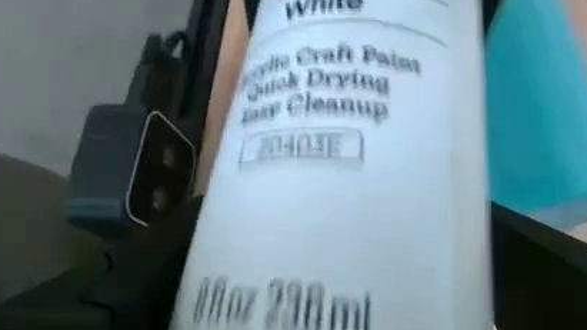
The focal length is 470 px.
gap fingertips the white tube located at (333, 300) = 5.2 cm
